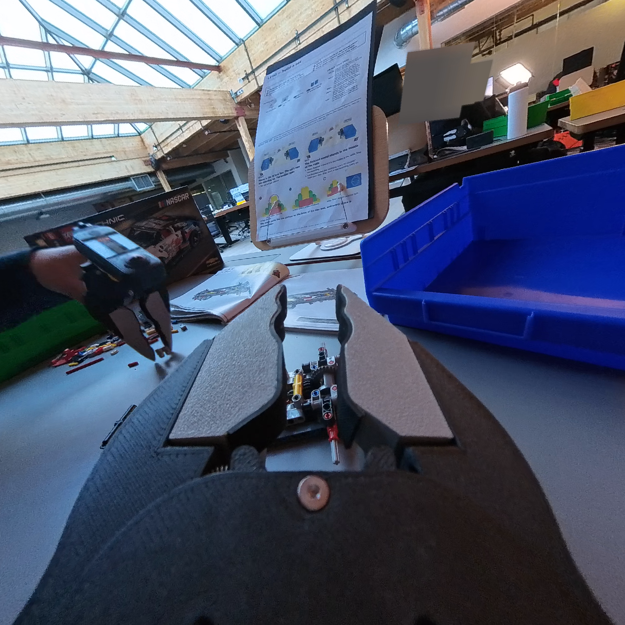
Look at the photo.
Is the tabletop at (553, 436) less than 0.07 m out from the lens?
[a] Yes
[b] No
b
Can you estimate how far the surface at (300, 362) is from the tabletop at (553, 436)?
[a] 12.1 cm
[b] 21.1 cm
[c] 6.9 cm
b
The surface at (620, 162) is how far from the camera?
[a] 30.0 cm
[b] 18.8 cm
a
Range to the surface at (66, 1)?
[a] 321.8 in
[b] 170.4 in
b
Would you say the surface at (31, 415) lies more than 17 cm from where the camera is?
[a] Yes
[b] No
a
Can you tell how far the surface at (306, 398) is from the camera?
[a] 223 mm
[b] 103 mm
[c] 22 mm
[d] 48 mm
a
